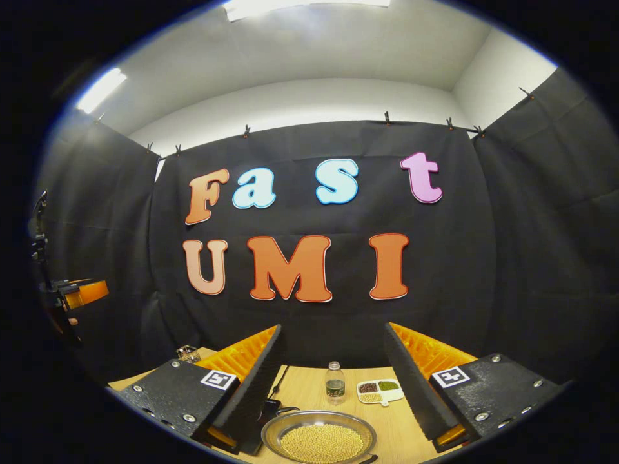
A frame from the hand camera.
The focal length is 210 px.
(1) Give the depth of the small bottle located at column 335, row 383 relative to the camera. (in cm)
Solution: approximately 43.2 cm
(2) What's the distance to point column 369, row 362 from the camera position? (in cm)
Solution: approximately 70.4 cm
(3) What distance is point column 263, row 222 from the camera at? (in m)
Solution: approximately 0.874 m
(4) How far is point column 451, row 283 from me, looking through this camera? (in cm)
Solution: approximately 70.0 cm
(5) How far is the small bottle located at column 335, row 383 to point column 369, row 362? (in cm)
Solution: approximately 36.7 cm
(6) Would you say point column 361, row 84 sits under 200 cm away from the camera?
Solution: yes
